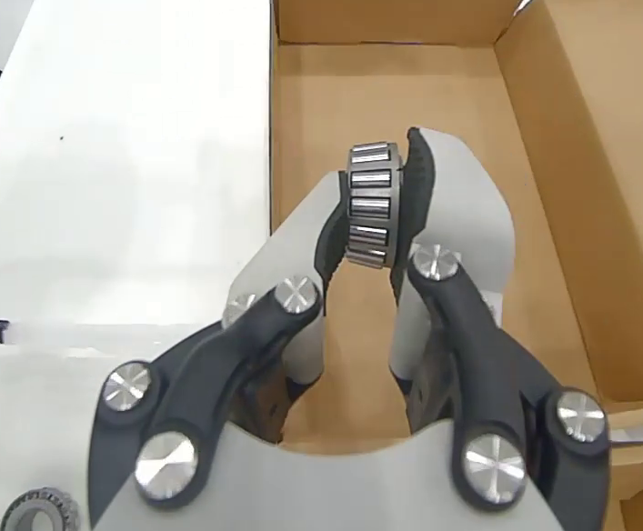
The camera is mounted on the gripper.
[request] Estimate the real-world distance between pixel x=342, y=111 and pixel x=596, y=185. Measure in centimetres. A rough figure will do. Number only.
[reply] 19
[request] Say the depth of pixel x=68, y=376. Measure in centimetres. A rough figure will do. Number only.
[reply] 28
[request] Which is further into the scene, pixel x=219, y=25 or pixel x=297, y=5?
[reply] pixel x=219, y=25
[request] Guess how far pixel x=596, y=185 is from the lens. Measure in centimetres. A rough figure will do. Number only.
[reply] 26
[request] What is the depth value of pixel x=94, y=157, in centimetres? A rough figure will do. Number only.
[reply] 32
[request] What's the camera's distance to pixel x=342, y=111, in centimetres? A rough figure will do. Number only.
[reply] 33
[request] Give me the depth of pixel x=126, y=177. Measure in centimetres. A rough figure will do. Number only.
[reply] 32
